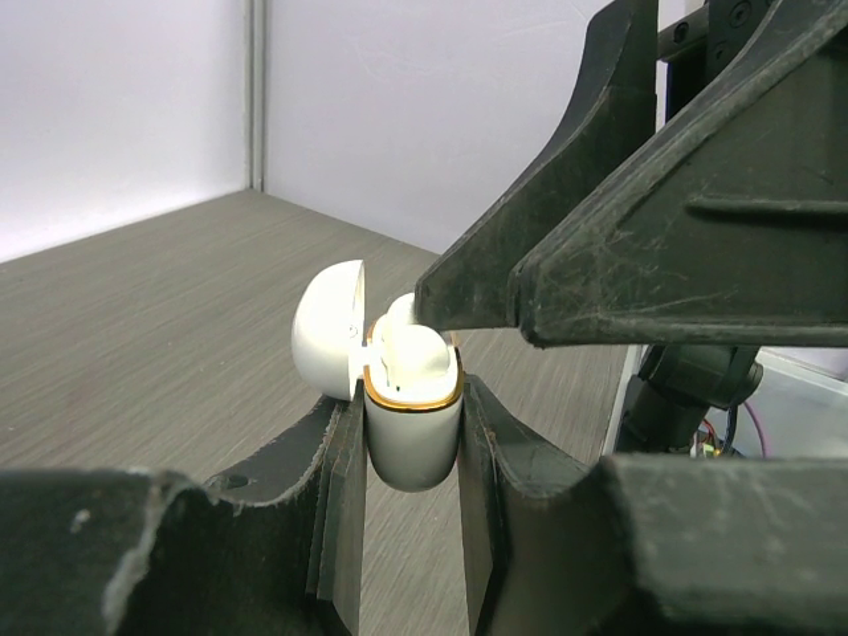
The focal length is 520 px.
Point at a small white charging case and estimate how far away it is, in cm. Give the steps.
Location: (407, 365)
Edge pixels: (314, 277), (455, 458)
Span in pixels = √((455 - 314)² + (458 - 277)²) = 229 px
Physical span ≈ 5.2 cm
Distance = focal length · physical span / span in pixels = 520 · 5.2 / 229 = 11.8 cm
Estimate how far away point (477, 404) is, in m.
0.11
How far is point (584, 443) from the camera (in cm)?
51.1
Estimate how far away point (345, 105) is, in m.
0.85
